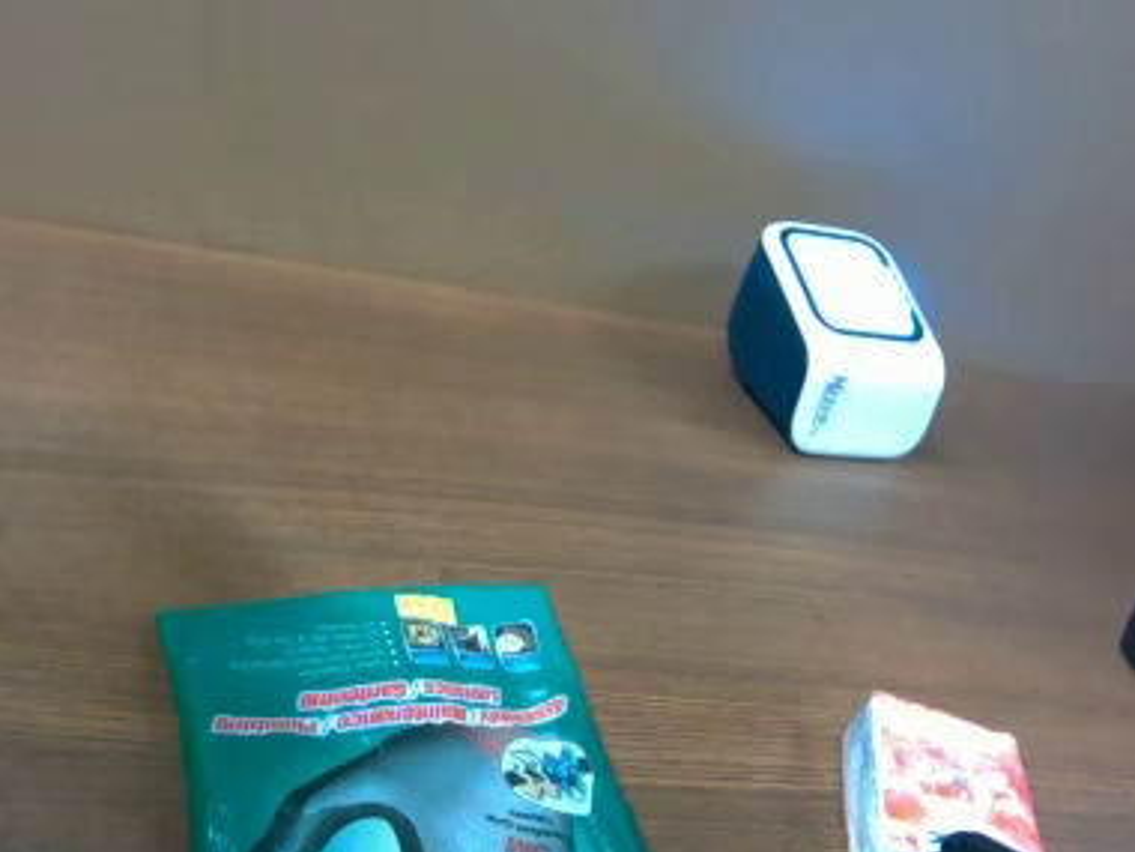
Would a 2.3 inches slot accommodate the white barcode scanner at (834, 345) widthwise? No.
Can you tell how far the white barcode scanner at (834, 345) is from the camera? ~505 millimetres.
